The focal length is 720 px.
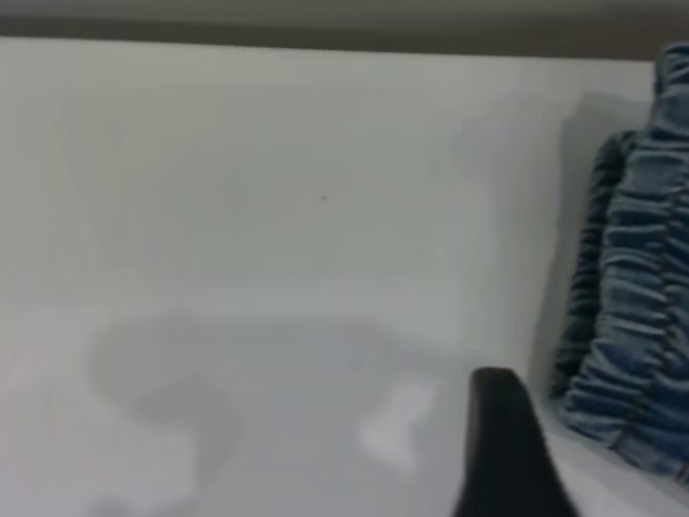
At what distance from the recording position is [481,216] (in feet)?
0.805

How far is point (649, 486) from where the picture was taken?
0.225 m

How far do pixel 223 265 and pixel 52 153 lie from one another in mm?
64

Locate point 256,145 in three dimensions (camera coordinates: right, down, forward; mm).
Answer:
(-29, -38, 241)

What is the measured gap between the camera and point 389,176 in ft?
0.804

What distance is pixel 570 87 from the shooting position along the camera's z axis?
26.6cm

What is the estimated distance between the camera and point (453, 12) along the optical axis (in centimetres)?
29.0

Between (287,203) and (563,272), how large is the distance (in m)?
0.096

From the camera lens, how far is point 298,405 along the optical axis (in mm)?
218

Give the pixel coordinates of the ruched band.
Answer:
[655, 264]

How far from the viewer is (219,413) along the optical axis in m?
0.214

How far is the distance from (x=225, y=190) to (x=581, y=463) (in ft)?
0.466

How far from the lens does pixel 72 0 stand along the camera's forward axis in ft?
0.863

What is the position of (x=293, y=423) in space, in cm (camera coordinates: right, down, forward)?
(-1.5, 5.0, 21.7)

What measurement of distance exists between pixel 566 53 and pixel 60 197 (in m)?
0.215
